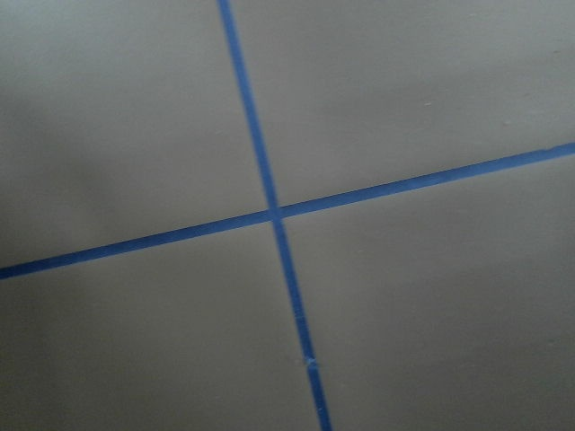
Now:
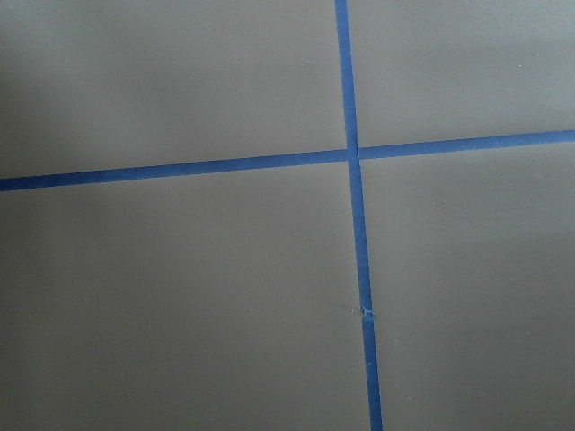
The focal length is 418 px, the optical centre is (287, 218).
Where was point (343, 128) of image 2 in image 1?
[262, 190]
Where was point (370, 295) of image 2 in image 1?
[310, 345]
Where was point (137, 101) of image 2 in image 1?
[67, 192]
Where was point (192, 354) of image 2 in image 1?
[151, 417]
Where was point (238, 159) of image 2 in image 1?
[167, 233]
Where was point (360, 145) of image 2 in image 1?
[280, 205]
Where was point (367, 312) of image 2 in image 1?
[310, 361]
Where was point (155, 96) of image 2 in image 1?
[83, 185]
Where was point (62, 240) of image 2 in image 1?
[20, 327]
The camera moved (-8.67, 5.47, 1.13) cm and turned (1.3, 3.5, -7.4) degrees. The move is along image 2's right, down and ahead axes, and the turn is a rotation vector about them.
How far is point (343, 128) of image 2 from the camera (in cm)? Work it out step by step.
Same point in image 1: (262, 190)
Lens distortion: small
Corrected for the turn = (262, 190) rotated by (-1.3, -3.5, 7.4) degrees = (240, 195)
Shift in x = 240 - 343 = -103 px
Pixels from centre = 240 - 287 = -47 px
Depth = (focal length * move right - pixels from centre * move ahead) / shift = (418 * (-8.67) - (-47) * 1.13) / (-103) = (-3624.06 - (-53.11)) / (-103) = -3570.95 / (-103) = 34.7 cm
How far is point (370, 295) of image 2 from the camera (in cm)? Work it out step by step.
Same point in image 1: (310, 345)
Lens distortion: small
Corrected for the turn = (310, 345) rotated by (-1.3, -3.5, 7.4) degrees = (267, 356)
Shift in x = 267 - 370 = -103 px
Pixels from centre = 267 - 287 = -20 px
Depth = (focal length * move right - pixels from centre * move ahead) / shift = (418 * (-8.67) - (-20) * 1.13) / (-103) = (-3624.06 - (-22.6)) / (-103) = -3601.46 / (-103) = 35.0 cm
